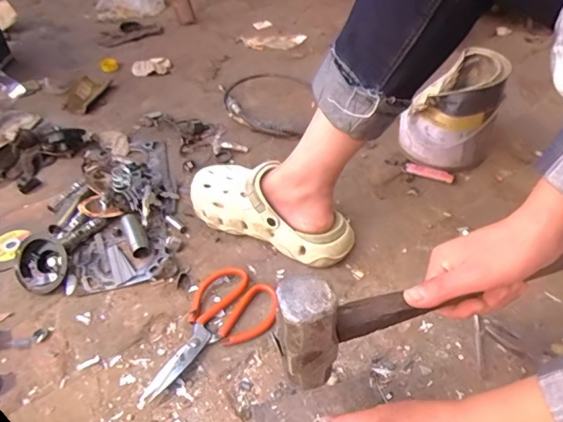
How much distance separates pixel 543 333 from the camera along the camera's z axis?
535 mm

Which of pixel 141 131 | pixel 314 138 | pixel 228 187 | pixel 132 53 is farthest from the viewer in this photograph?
pixel 132 53

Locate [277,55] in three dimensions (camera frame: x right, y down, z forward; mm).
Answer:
(-10, -392, 1117)

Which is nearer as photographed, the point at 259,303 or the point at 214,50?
the point at 259,303

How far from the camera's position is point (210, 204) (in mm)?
653

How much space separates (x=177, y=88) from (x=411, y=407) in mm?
847

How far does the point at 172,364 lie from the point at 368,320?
0.888 feet

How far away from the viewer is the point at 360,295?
588 millimetres

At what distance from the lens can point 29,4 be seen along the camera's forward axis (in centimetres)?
124.2

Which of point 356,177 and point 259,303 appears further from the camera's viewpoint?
point 356,177

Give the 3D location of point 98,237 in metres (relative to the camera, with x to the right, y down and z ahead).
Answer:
(-0.271, 0.038, 0.651)

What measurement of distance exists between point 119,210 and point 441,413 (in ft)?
1.725

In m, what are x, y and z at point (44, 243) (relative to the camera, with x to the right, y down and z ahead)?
(-0.324, 0.045, 0.601)

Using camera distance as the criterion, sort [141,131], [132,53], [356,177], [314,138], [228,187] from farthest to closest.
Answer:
[132,53]
[141,131]
[356,177]
[228,187]
[314,138]

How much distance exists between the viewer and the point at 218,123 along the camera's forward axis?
878 millimetres

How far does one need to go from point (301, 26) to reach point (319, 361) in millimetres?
1108

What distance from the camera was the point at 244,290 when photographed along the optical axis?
58.2cm

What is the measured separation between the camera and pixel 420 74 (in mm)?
487

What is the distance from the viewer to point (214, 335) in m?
0.534

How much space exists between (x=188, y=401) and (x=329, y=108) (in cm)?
37.4

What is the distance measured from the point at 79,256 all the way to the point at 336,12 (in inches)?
41.29

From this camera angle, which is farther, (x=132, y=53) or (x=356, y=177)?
(x=132, y=53)

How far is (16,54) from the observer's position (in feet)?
3.349
